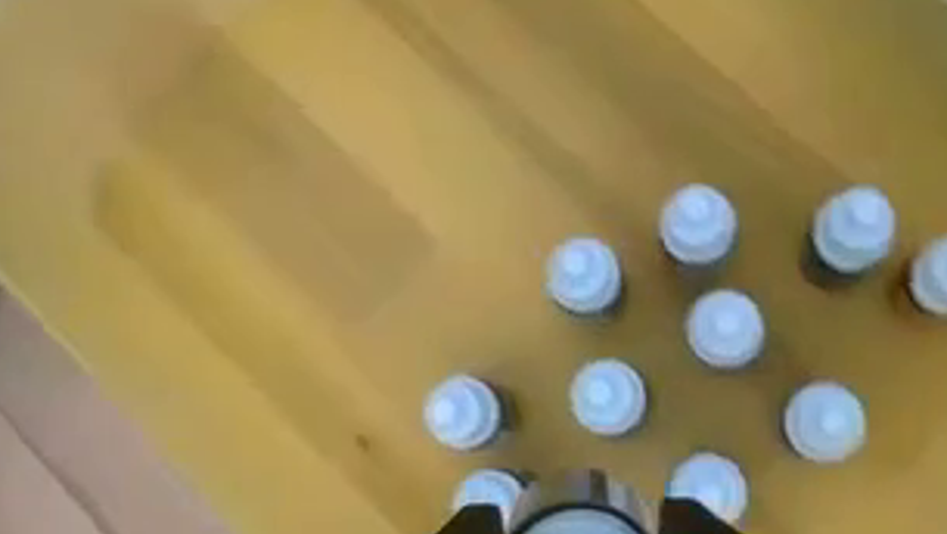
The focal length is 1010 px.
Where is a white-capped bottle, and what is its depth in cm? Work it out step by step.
Position in the image: (712, 346)
Edges: (687, 329), (765, 329)
Span in the image = 765 - 687 = 78 px
Actual span ≈ 1.8 cm
Depth = focal length × actual span / span in the image = 1010 × 1.8 / 78 = 23.3 cm
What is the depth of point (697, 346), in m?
0.237
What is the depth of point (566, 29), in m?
0.284
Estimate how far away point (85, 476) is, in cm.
30.4
